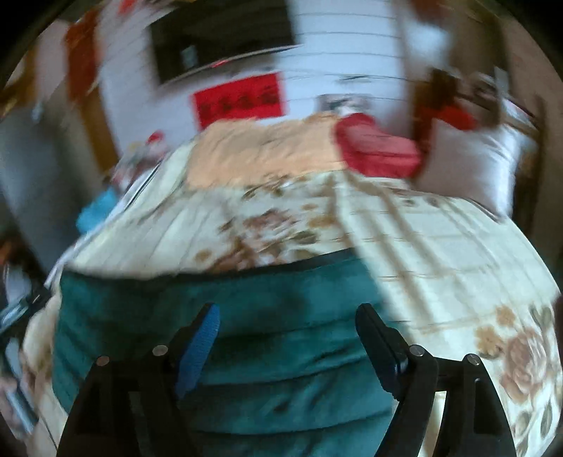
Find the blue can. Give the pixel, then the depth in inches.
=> not in frame
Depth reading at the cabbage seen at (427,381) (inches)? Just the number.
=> not in view
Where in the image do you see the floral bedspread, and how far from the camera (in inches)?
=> (440,246), 13.2 inches
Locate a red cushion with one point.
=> (377,148)
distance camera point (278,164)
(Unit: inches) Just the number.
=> 30.4
